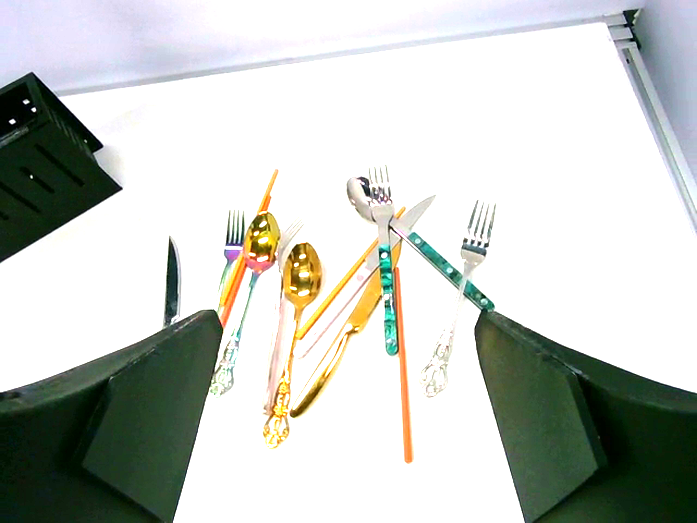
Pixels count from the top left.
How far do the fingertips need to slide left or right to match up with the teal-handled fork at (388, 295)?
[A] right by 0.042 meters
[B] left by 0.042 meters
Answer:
A
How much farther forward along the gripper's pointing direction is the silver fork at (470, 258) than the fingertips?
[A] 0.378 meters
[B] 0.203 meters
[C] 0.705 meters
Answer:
B
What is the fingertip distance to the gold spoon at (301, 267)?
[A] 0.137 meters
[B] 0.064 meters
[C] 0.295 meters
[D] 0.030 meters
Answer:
C
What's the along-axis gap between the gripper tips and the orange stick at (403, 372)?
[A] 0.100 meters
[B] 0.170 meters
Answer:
A
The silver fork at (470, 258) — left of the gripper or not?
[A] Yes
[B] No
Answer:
B
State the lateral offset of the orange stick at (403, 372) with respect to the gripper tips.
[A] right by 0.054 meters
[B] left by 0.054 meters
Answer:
A
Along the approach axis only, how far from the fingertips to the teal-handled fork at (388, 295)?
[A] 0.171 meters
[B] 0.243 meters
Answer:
A
